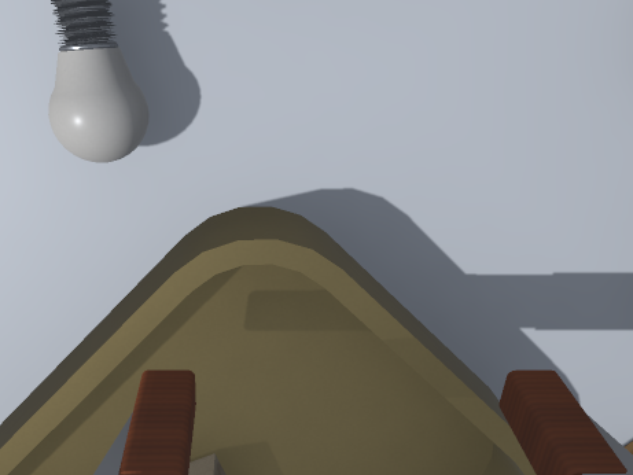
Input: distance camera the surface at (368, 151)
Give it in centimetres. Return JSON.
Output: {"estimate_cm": 13.4}
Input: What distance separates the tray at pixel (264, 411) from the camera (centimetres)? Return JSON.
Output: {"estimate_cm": 14.9}
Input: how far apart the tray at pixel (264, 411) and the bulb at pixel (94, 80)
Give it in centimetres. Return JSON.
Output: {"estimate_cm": 9.2}
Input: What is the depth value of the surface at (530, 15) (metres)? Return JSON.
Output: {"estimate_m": 0.128}
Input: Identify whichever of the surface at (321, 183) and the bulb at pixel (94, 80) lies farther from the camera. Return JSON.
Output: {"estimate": "surface at (321, 183)"}
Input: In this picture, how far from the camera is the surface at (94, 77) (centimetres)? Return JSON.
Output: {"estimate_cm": 10.5}
